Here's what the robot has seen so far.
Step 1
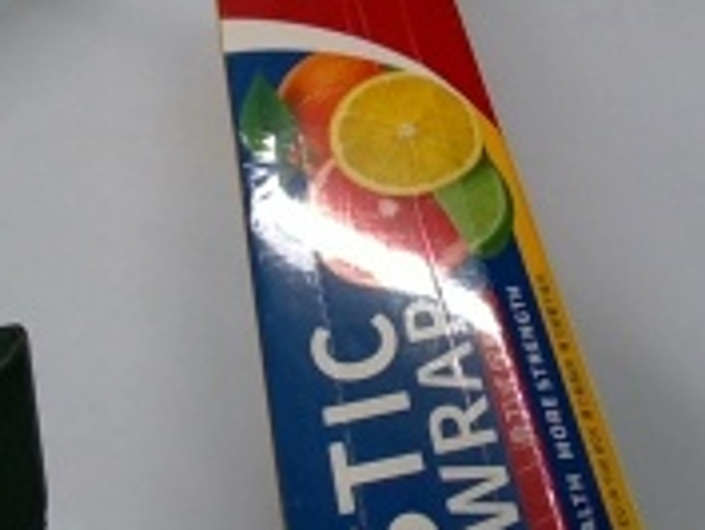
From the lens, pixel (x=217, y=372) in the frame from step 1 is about 20 centimeters away.
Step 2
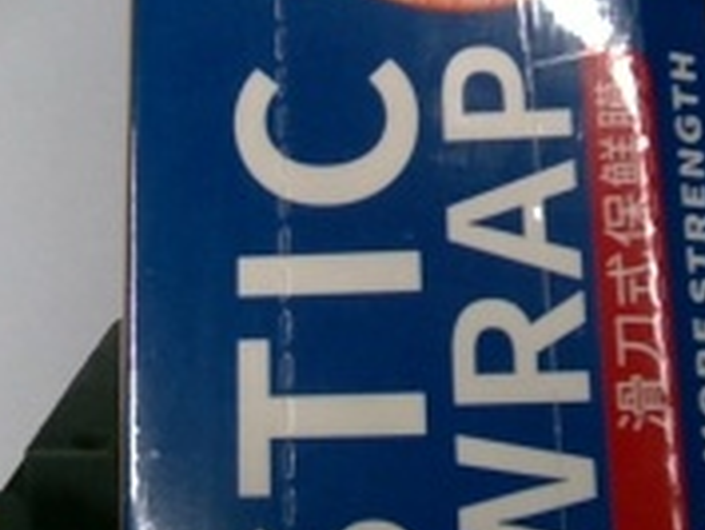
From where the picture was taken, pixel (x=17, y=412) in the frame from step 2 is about 22 centimeters away.
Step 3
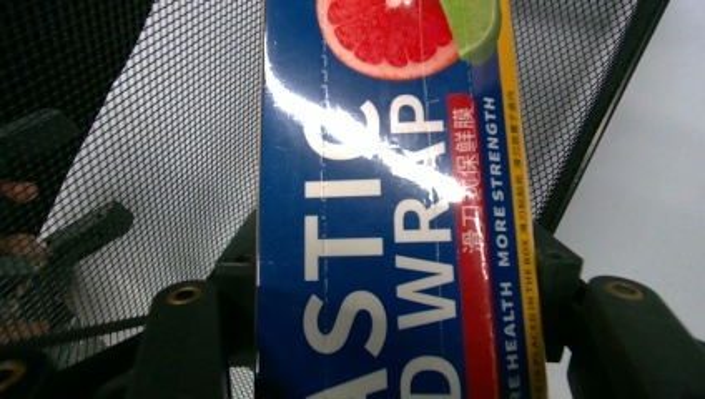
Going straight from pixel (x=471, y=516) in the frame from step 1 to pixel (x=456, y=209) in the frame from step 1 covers 6 centimeters.
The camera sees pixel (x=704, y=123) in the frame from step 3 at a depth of 17 centimeters.
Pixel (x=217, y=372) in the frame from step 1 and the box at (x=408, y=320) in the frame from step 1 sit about 8 centimeters from each other.
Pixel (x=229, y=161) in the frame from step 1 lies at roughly 24 centimeters from the camera.
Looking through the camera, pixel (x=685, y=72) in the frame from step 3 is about 17 centimeters away.
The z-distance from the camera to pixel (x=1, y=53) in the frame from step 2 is 25 centimeters.
